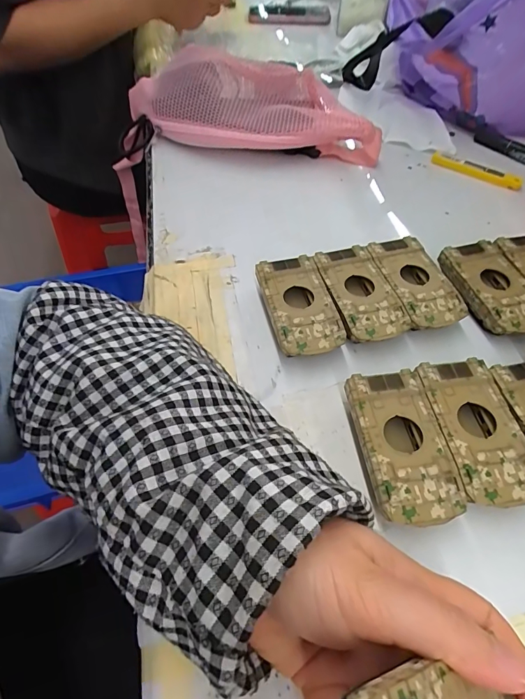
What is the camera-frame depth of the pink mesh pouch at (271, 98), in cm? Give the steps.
Edges: (129, 97), (379, 128)
Real span across the view ≈ 30.4 cm
Span in the image = √((379 − 129)² + (128 − 97)²) = 252 px
Focal length ≈ 400 px
Distance from the camera = focal length × real span ÷ span in the image = 400 × 30.4 ÷ 252 = 48.3 cm
